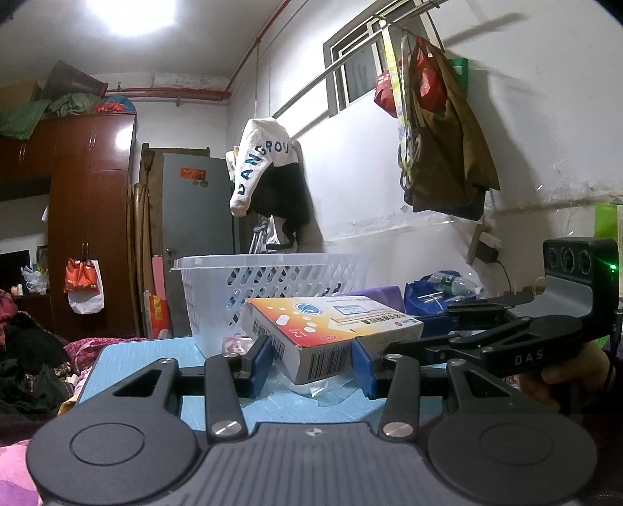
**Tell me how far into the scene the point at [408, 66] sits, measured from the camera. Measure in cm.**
71.5 cm.

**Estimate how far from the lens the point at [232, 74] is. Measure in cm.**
255.1 cm.

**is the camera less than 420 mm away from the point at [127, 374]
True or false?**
True.

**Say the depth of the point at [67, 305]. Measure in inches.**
66.4 in.

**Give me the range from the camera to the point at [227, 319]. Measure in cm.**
32.2 cm.

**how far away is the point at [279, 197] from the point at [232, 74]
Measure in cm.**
220.8 cm.

